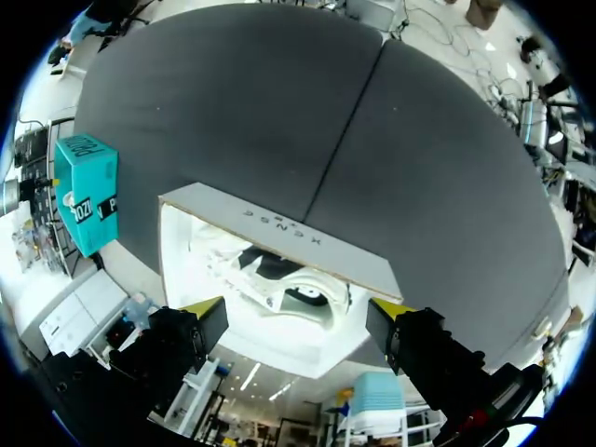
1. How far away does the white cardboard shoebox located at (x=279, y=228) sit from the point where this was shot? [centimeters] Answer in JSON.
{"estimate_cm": 27.8}
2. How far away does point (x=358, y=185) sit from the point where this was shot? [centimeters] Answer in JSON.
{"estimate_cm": 28.3}
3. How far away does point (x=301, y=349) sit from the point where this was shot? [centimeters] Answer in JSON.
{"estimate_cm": 40.9}
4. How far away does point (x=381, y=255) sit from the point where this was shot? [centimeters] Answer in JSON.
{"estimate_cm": 31.7}
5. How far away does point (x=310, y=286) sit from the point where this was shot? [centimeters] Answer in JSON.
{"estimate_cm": 25.7}
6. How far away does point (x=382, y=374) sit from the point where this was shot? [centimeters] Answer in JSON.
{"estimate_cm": 159.6}
